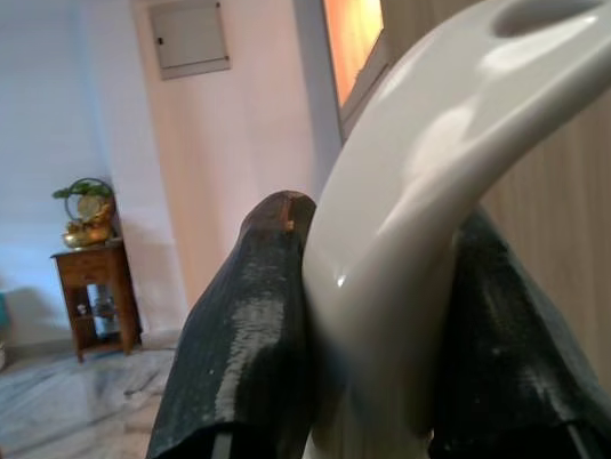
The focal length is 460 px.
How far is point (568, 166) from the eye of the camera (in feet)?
2.894

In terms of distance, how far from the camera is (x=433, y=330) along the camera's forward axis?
61 millimetres

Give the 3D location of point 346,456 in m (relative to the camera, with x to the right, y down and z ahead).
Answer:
(0.006, 0.034, 0.069)

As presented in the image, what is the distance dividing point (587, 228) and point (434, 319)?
3.295 ft

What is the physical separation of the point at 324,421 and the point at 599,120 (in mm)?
994

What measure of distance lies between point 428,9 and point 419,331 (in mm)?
986

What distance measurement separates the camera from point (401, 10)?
2.978 feet

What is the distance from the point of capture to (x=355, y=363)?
0.062 meters

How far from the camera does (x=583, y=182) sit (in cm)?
88.8

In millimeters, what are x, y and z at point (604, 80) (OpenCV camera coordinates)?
(49, -25, 75)

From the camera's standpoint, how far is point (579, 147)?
2.867 ft

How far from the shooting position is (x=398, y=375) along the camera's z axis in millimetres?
62

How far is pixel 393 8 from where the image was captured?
0.909m

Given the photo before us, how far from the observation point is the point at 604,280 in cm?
92.9

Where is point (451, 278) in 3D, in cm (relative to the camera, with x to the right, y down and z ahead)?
(2.0, 0.6, 6.2)
